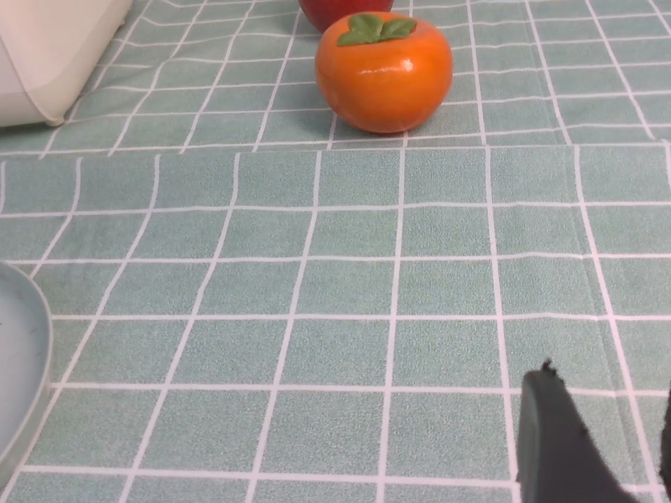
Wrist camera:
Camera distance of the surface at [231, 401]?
Approximately 0.265 metres.
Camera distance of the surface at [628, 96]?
Approximately 0.402 metres.
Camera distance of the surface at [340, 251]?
Approximately 0.325 metres.
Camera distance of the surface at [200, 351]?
Approximately 0.288 metres.
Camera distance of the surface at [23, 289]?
Approximately 0.324 metres.
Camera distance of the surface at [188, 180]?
Approximately 0.376 metres.
